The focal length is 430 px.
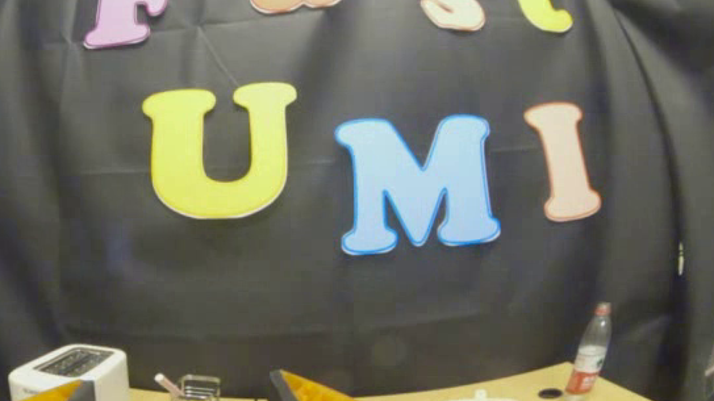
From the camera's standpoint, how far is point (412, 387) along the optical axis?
3.039 ft

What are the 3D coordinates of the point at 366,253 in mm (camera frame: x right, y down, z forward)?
(25, 131, 943)

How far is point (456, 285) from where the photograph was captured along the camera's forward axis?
0.974m

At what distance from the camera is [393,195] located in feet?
3.173

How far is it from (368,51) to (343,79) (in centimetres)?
11.9

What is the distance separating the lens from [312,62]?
3.242 feet

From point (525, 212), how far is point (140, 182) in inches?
37.45

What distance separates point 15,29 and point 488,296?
1551mm

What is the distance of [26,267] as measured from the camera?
29.75 inches

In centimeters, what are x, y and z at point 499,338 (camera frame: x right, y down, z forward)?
(38.8, 37.8, 97.6)

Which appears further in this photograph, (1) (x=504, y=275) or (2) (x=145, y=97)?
(1) (x=504, y=275)

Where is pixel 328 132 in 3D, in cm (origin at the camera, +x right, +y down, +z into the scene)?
(-6.3, -17.7, 96.2)

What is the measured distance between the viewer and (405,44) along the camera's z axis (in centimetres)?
104.9

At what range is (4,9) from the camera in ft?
2.720

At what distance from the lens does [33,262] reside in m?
0.764

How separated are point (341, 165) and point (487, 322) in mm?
566

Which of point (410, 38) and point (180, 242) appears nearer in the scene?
point (180, 242)

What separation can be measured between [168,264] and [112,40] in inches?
27.49

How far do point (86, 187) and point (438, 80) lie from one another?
0.928 metres

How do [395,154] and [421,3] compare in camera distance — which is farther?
[421,3]

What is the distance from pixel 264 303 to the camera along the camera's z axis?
2.907ft
